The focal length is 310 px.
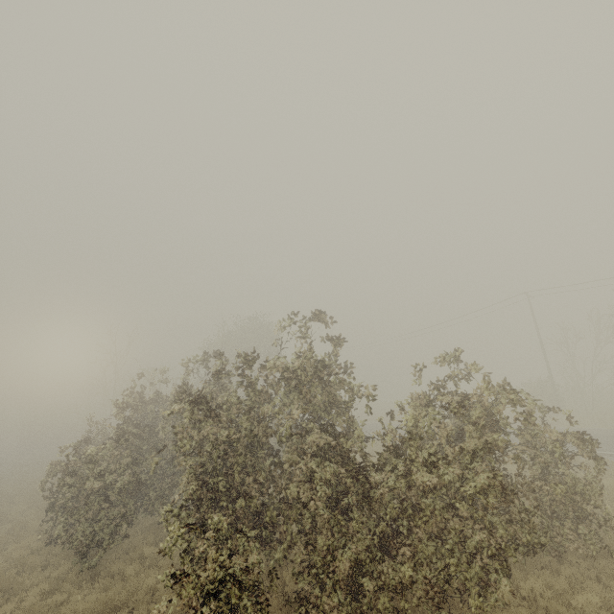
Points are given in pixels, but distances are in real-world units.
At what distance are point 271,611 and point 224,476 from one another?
3.22 meters

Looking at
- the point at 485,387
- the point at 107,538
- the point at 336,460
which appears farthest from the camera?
the point at 107,538

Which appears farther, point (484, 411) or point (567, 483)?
point (567, 483)

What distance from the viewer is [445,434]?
667 centimetres

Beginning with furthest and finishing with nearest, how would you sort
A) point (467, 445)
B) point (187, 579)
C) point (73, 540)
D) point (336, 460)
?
point (73, 540) → point (336, 460) → point (467, 445) → point (187, 579)

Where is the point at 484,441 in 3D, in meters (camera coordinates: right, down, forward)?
(3.81, 2.90, 6.61)

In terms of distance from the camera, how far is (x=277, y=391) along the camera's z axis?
9328mm

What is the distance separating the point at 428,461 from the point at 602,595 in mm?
5044

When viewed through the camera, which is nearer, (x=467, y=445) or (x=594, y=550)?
(x=467, y=445)

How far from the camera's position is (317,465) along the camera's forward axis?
7.16 metres

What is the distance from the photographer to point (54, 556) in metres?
11.3

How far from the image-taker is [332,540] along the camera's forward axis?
6.44m

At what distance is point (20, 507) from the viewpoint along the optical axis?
1820 cm

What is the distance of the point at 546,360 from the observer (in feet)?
97.8

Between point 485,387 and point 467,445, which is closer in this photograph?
point 467,445

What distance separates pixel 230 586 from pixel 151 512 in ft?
34.6

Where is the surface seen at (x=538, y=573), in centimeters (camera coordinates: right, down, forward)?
(600, 689, 795)

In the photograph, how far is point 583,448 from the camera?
8188mm

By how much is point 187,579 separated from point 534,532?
725 cm

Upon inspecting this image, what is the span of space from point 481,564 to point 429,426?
269cm
